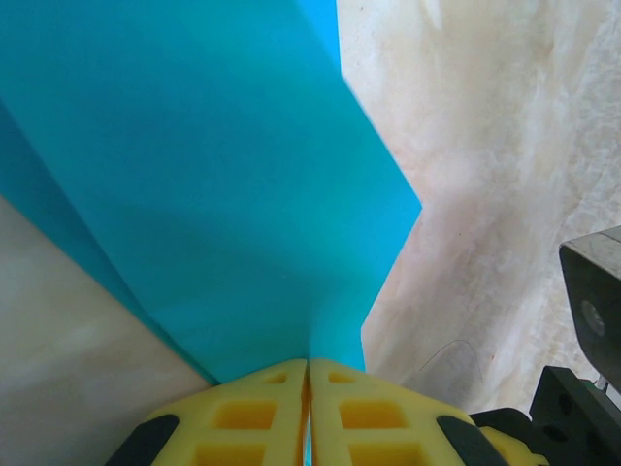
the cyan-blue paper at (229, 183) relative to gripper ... 14 mm to the left; 51 mm up; 4 mm back
